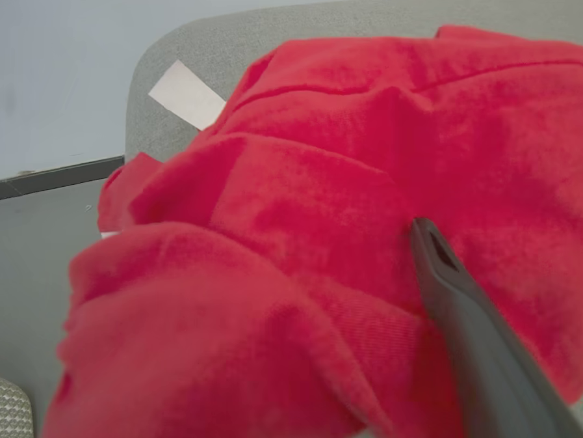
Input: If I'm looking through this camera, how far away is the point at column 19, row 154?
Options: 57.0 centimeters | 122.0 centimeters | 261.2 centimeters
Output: 57.0 centimeters
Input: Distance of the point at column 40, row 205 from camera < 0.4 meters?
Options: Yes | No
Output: No
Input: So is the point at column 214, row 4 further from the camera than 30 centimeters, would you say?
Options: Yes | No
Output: Yes
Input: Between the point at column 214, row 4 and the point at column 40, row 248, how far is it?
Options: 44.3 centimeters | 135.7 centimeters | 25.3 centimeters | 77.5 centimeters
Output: 44.3 centimeters
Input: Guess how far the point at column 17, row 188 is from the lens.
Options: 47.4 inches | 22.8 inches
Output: 22.8 inches
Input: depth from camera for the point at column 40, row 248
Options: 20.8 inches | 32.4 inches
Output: 20.8 inches
